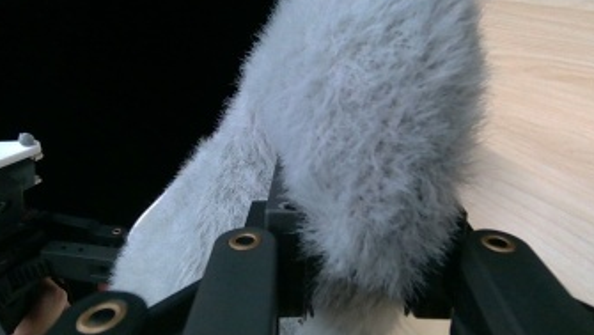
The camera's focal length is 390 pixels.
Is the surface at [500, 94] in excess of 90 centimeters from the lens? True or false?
false

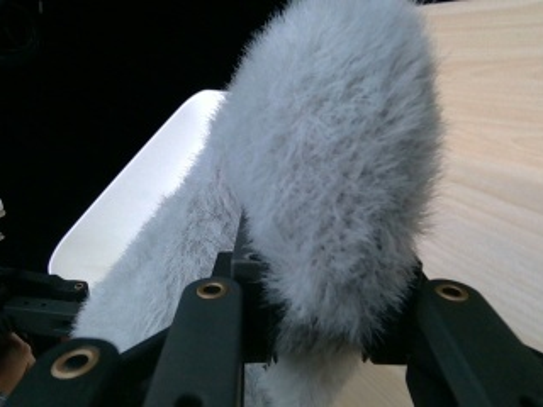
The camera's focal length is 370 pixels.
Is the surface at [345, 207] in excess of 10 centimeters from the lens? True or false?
false

